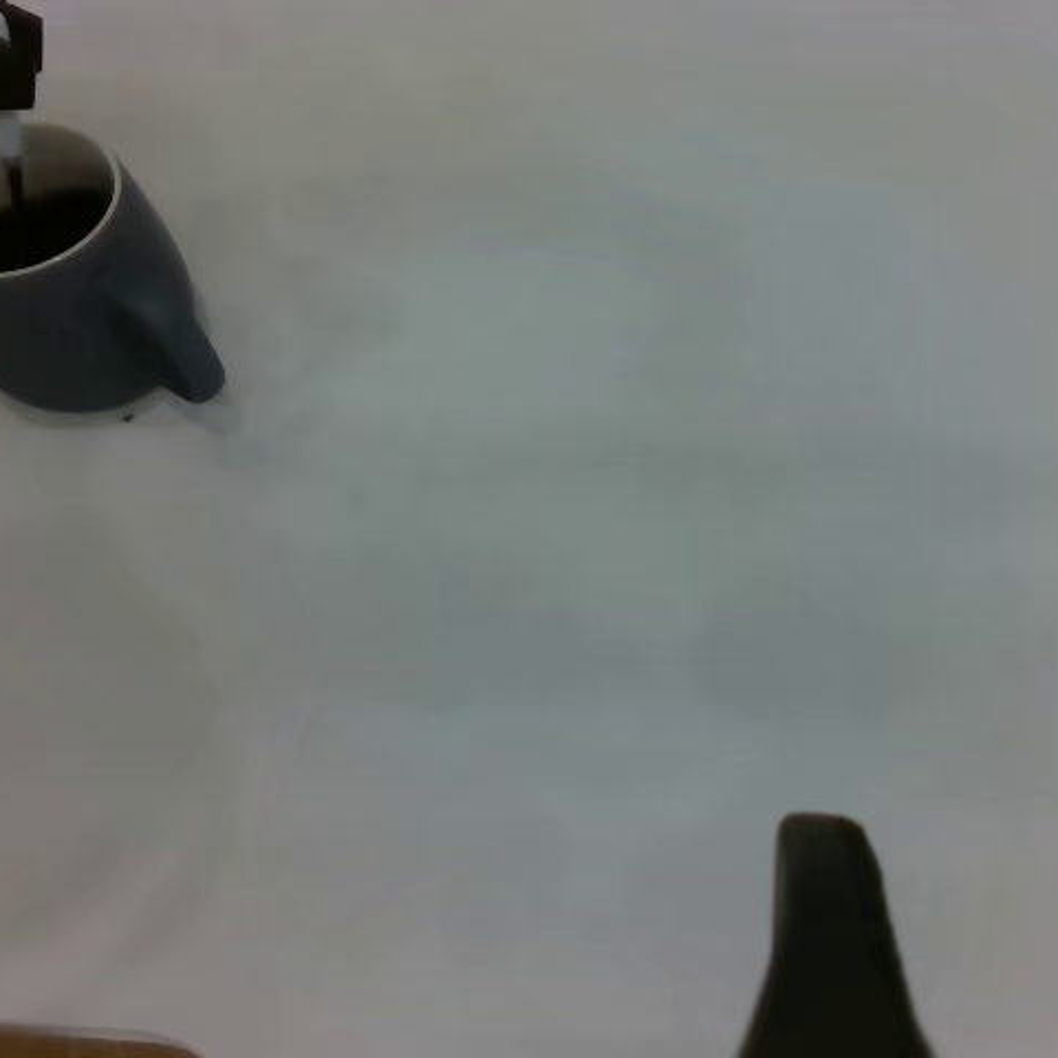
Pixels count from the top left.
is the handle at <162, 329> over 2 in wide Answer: no
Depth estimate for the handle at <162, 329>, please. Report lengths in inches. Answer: 21.5 in
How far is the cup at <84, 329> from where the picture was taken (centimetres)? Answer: 53.8 cm
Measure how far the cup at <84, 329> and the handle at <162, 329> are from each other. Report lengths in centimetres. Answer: 2.9 cm
